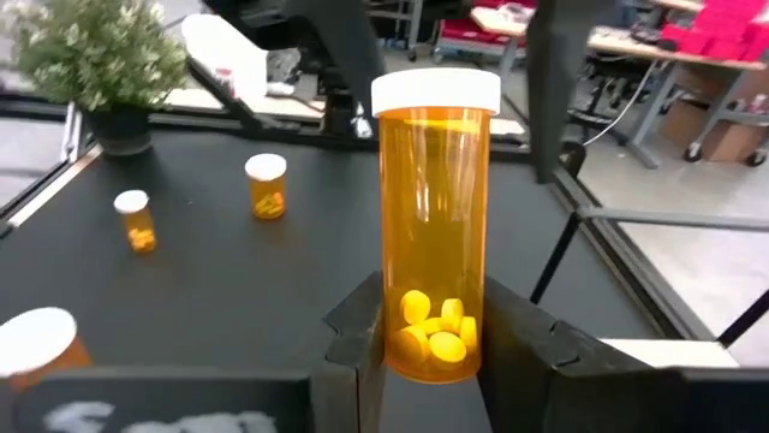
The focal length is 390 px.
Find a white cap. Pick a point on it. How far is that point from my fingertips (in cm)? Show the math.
Where the fingertips would meet: at (424, 285), depth ~ 10.9 cm
White cap: at (463, 88), depth ~ 7.6 cm
Forward = object depth - fingertip depth = 7.6 - 10.9 = -3.3 cm
Right of the fingertips ~ 0.5 cm
Down from the fingertips ~ -4.4 cm
Total distance = sqrt(forward**2 + right**2 + down**2) = sqrt((-3.3)**2 + 0.5**2 + (-4.4)**2) = 5.5 cm
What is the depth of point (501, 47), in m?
4.35
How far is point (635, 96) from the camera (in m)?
3.03
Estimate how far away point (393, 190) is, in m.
0.08
